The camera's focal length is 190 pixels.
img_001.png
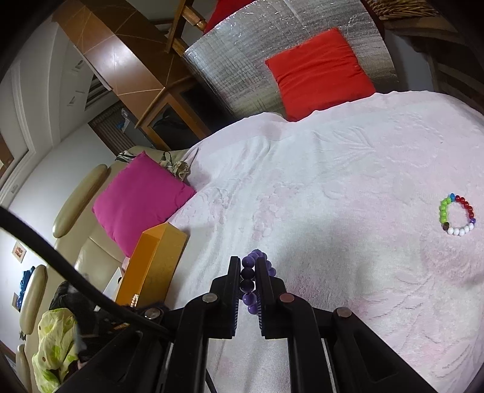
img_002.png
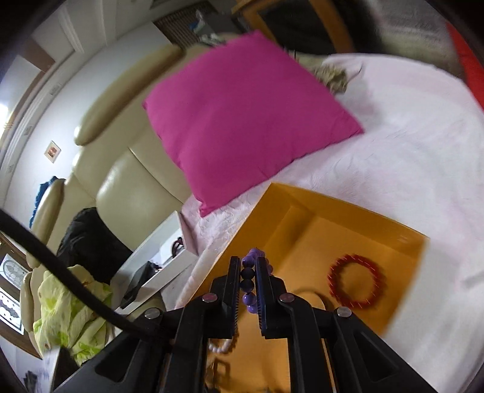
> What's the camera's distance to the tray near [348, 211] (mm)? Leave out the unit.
170
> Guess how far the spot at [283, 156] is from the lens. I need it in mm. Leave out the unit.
314
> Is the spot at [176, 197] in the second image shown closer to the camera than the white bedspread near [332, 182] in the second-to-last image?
Nope
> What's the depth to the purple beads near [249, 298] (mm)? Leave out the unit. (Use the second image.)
115
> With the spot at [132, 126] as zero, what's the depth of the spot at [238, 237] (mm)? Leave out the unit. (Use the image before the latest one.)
-3219
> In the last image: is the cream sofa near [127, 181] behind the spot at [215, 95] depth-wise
Yep
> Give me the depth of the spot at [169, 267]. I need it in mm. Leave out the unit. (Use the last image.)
337
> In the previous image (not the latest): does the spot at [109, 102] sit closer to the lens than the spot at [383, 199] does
Nope
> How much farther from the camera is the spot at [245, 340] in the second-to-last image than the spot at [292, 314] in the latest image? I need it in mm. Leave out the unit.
130
